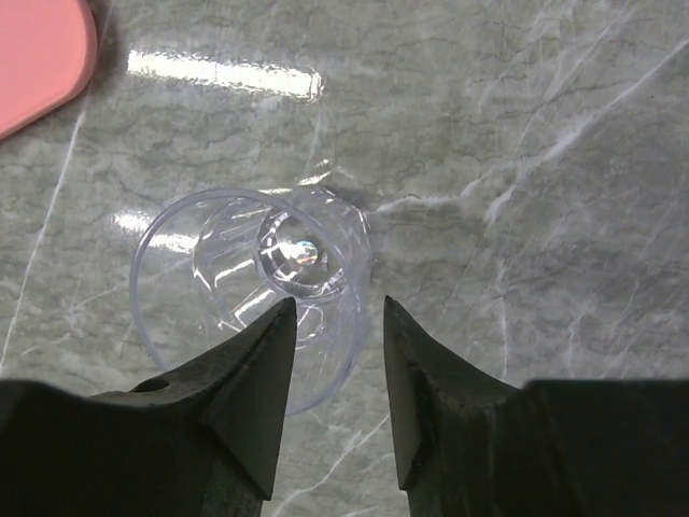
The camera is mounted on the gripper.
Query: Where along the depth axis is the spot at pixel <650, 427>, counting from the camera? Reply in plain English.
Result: Looks like 1.2 inches.
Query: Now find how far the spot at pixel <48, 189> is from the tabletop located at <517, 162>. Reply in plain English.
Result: Roughly 10.2 inches in a straight line.
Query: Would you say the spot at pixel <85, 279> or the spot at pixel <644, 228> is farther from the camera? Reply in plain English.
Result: I'd go with the spot at pixel <85, 279>.
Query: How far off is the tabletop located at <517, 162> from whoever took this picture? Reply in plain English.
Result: About 7.8 inches from the camera.
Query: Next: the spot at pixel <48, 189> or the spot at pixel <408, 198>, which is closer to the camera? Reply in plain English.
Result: It's the spot at pixel <408, 198>.
